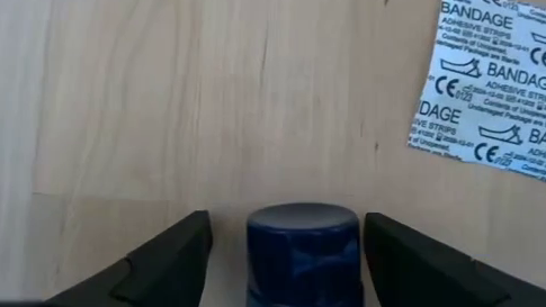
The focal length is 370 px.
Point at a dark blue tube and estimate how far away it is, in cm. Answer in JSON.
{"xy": [304, 276], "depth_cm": 8.1}
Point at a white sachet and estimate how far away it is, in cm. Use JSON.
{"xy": [521, 93], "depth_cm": 11.3}
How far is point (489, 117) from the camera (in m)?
0.113
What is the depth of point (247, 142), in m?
0.110
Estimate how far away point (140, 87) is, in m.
0.109
